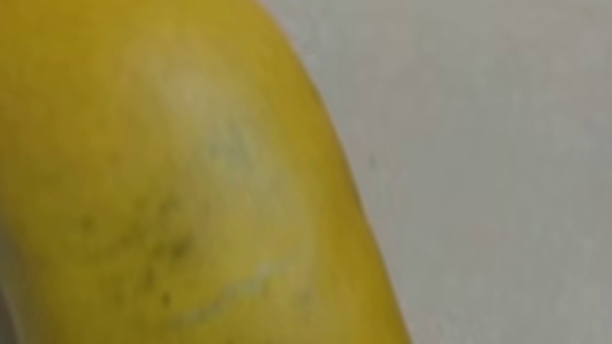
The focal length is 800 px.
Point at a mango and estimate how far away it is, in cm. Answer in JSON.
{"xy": [136, 134], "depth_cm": 10.3}
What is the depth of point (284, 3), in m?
0.161
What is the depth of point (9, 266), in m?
0.116
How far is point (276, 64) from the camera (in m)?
0.110
